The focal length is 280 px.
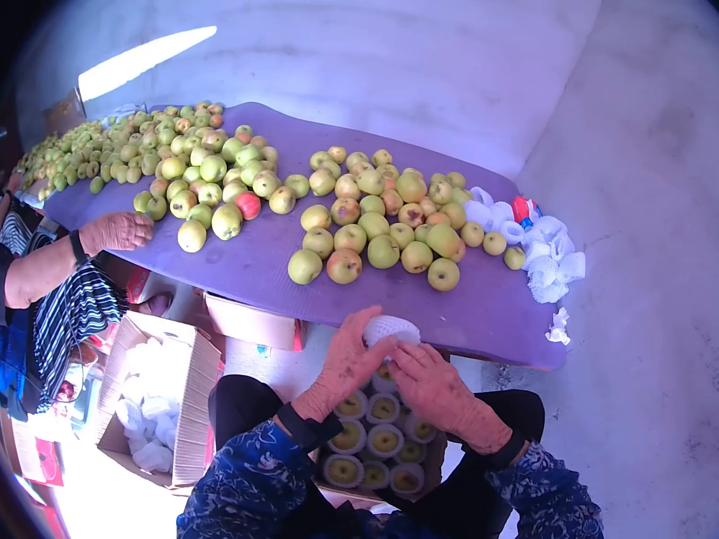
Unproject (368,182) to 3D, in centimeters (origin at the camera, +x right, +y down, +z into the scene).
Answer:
(1.8, -20.0, 61.5)

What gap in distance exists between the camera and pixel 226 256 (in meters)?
0.524

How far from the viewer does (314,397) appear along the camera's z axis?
0.300 metres

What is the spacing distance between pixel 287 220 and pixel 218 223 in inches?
6.29

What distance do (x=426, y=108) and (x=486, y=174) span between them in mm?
343

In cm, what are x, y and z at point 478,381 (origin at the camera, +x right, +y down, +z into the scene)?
(42.6, 41.1, 88.2)

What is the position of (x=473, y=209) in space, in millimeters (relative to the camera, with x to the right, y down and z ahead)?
(294, -158, 666)

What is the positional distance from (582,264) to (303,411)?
0.651 m

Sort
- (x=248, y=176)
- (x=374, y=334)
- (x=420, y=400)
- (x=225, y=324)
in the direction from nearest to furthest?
(x=420, y=400)
(x=374, y=334)
(x=248, y=176)
(x=225, y=324)

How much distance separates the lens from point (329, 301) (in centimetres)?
49.4

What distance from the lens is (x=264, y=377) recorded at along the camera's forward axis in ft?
2.570

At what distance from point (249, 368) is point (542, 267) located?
885 mm

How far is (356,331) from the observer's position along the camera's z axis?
0.351 meters

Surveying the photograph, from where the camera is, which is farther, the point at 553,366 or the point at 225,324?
the point at 225,324

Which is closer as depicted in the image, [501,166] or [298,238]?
[298,238]

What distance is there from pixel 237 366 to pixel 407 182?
0.729 meters

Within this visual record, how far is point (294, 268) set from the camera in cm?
48.0

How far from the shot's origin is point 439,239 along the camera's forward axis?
1.707 ft

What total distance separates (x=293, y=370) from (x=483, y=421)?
2.238ft

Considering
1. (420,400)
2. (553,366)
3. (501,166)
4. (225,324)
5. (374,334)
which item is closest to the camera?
(420,400)

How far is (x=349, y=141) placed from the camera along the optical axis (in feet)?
3.090

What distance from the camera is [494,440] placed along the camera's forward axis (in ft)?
0.849

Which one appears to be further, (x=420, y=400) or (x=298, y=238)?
(x=298, y=238)
